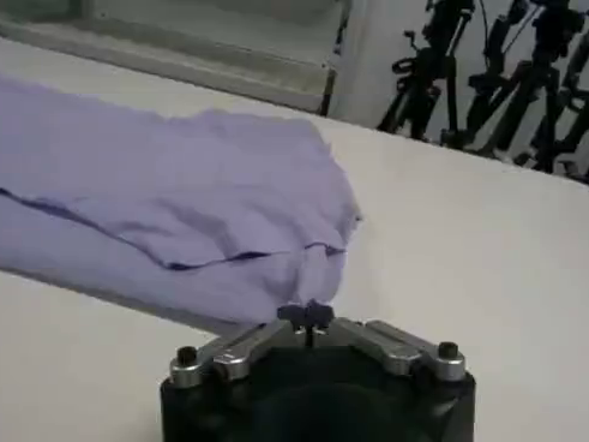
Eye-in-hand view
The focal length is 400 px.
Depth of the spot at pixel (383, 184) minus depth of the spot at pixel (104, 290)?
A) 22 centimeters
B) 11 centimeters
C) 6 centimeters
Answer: A
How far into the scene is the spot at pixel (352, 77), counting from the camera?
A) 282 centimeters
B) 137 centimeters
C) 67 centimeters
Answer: B
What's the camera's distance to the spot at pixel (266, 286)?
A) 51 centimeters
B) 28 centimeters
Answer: B
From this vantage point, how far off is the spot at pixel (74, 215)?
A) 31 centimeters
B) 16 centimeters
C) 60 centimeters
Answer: A
